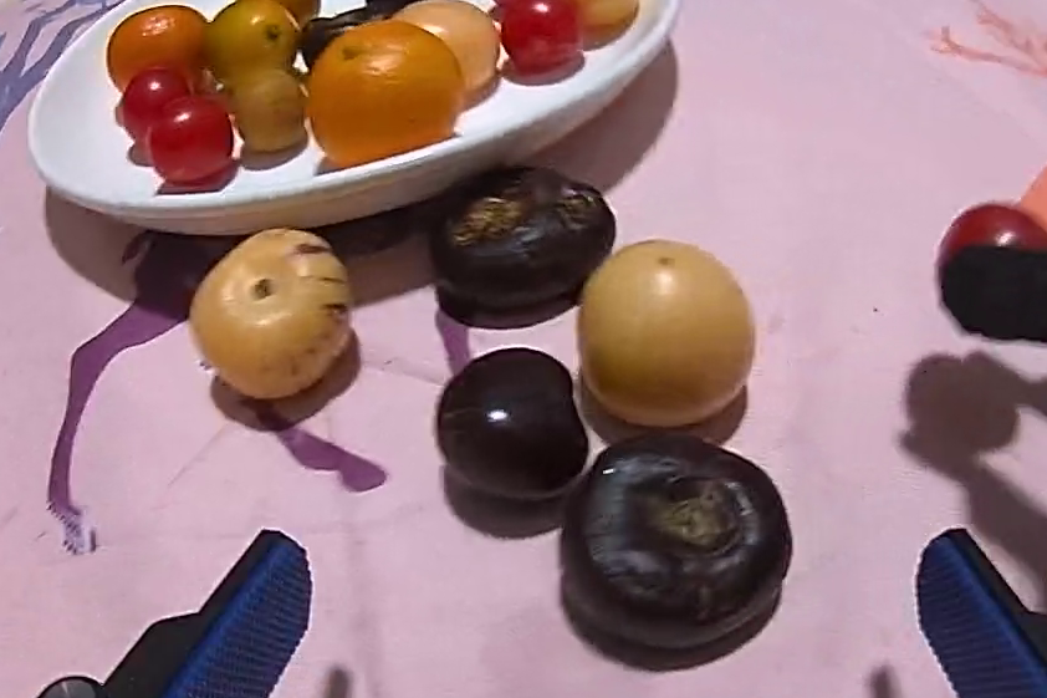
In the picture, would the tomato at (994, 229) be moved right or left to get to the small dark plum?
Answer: left
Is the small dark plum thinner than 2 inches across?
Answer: yes
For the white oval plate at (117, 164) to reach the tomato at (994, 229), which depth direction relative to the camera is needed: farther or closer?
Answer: closer
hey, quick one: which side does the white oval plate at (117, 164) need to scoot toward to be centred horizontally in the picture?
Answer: right
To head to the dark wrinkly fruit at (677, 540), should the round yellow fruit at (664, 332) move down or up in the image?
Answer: down
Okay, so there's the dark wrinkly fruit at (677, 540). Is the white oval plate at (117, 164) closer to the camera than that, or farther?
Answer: farther
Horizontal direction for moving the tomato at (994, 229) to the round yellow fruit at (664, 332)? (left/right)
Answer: left
